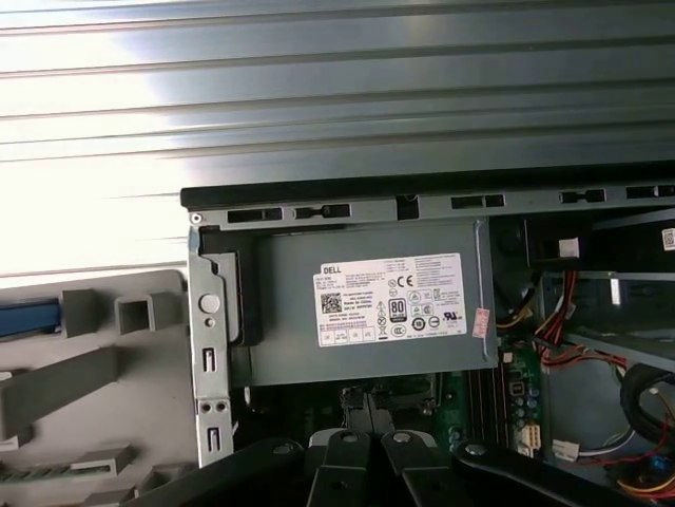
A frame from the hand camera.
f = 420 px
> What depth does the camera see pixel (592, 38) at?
~38.4 cm.
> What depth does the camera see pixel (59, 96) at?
~37.2 cm.
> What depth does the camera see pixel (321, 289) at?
~21.5 cm.
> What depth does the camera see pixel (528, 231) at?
~22.0 cm.
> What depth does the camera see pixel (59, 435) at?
~35.7 cm.
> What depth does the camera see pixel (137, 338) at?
~36.3 cm.
